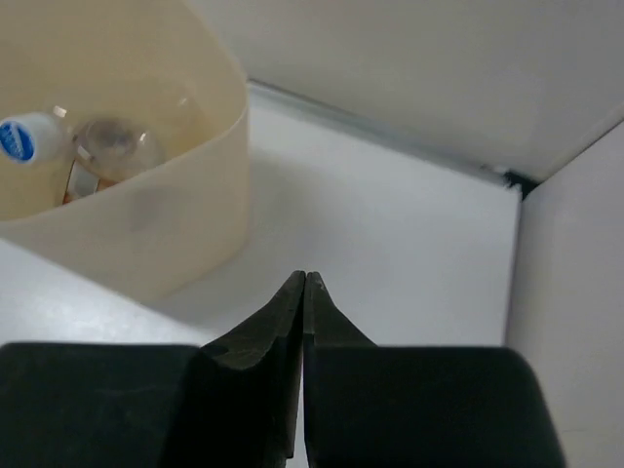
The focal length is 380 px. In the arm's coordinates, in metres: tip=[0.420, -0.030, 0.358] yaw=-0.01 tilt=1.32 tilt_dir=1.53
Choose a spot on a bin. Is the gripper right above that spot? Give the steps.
Bin: at (143, 236)
Going straight down, the gripper lands at: (281, 369)
Error right in the picture ≈ -0.114 m
Error up in the picture ≈ 0.073 m
Picture right, in the arm's axes = (cos(yaw), sin(yaw)) = (cos(-0.01), sin(-0.01)) = (1.000, -0.010)
Picture up, in the arm's axes = (-sin(yaw), cos(yaw)) = (0.010, 1.000)
Move = error right × picture right + error up × picture up = -0.114 × (1.000, -0.010) + 0.073 × (0.010, 1.000) = (-0.113, 0.074) m
New position = tip + move = (0.420, -0.030) + (-0.113, 0.074) = (0.307, 0.044) m
Length of the move = √((-0.113)² + 0.074²) = 0.135 m
Lined up (within 0.02 m)? 0.135 ≥ 0.02, so no
